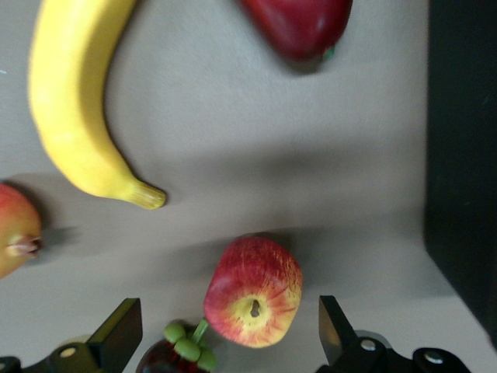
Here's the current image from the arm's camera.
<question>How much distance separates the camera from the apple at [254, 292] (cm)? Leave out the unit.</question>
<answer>19.3</answer>
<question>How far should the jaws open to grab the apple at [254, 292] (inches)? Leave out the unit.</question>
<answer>2.4</answer>
